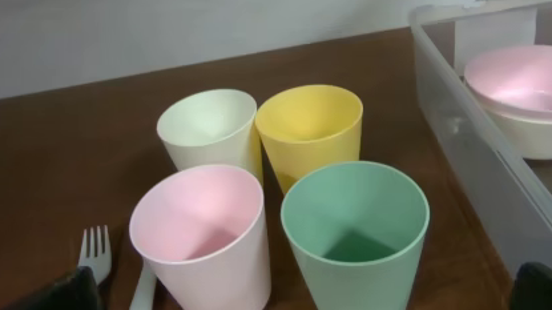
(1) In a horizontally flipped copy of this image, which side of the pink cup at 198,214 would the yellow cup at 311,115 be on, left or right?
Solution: left
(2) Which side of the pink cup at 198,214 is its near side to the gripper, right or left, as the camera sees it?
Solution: right
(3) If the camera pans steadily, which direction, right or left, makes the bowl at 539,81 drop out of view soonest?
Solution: left
